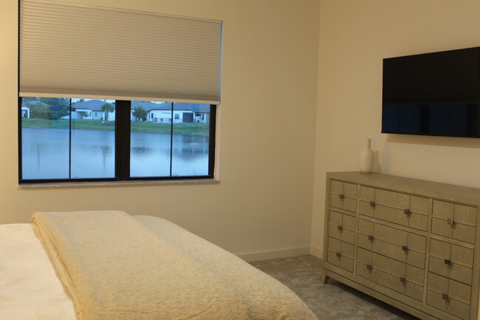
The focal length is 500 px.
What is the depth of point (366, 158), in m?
4.13
